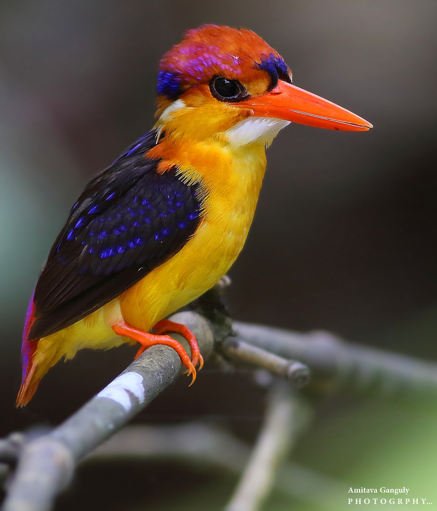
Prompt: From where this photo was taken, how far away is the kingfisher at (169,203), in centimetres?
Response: Roughly 22 centimetres from the viewpoint.

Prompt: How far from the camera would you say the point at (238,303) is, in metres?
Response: About 0.28 metres from the camera.

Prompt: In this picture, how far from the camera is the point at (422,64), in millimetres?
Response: 268 millimetres or so.

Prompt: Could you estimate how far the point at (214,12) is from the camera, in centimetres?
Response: Looks like 26 centimetres.

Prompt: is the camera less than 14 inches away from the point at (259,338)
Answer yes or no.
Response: yes

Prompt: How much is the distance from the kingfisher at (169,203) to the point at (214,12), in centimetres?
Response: About 7 centimetres apart.

